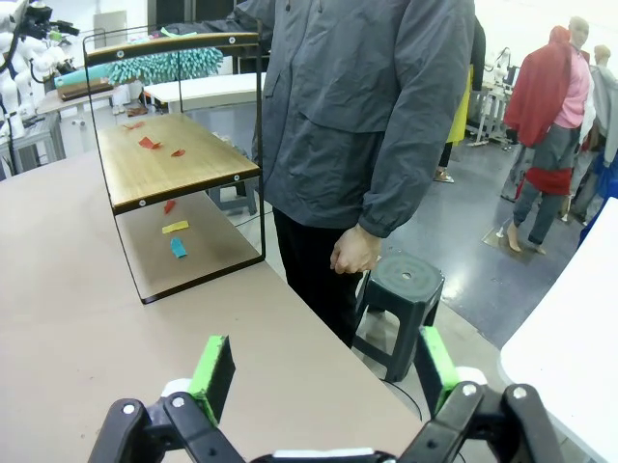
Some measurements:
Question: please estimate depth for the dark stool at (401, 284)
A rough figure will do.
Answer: 1.2 meters

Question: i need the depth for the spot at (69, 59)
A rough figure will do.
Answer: 1.7 meters

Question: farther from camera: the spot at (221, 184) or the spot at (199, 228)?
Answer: The spot at (199, 228)

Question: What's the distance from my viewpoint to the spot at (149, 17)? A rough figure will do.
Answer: 4.9 meters

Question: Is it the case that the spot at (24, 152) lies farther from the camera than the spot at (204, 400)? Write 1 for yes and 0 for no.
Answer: 1

